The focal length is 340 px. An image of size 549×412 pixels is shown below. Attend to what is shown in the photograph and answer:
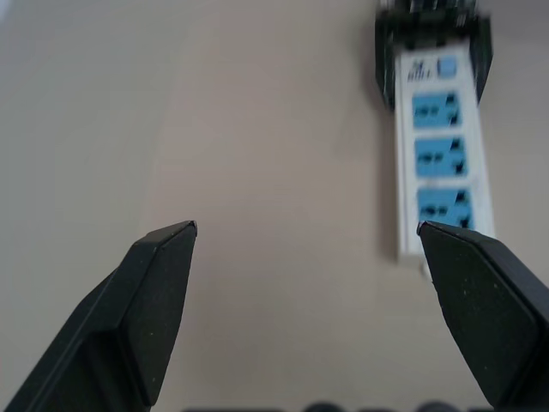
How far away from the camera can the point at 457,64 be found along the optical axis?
26.2cm

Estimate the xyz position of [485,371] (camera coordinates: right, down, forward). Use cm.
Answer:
(4.5, 3.6, 7.2)

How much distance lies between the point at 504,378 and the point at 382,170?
23.3cm

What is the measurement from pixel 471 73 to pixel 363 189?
11.9 centimetres

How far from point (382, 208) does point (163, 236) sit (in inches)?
8.68

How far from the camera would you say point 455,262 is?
0.270 ft

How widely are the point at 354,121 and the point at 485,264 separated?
0.26 metres

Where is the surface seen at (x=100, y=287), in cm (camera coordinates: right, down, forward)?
(-3.4, 1.6, 6.5)

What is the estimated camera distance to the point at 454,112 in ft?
0.81

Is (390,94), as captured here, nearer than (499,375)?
No

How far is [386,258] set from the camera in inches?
9.92

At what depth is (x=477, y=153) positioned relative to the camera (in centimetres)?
22.9

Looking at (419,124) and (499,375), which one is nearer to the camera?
(499,375)

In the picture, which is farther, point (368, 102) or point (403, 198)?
point (368, 102)

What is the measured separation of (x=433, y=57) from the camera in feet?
0.89

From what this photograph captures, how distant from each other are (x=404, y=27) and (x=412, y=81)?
51mm

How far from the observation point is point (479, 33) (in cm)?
26.1

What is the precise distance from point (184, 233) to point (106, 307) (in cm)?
3.4

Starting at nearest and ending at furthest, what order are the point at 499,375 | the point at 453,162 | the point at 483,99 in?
the point at 499,375 < the point at 453,162 < the point at 483,99

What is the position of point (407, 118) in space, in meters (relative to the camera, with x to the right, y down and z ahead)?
(0.101, -0.066, 0.256)

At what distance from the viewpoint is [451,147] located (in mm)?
237

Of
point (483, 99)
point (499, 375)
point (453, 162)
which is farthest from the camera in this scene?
point (483, 99)

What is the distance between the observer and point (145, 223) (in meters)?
0.33
